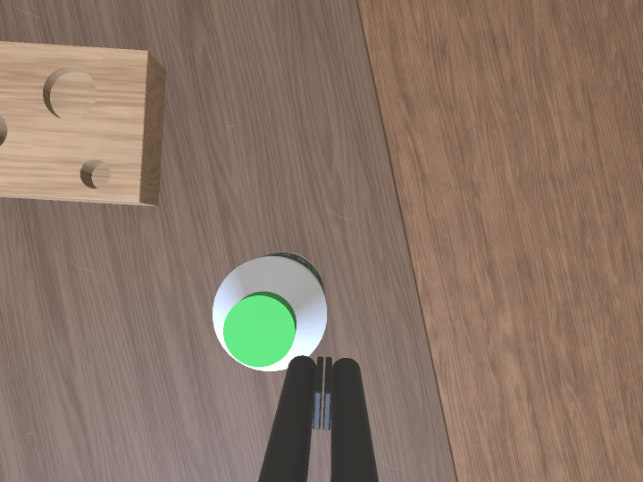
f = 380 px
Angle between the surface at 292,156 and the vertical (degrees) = 90°
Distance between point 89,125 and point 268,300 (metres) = 0.18 m
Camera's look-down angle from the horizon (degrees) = 89°
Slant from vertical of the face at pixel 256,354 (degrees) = 90°
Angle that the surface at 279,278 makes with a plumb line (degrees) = 35°
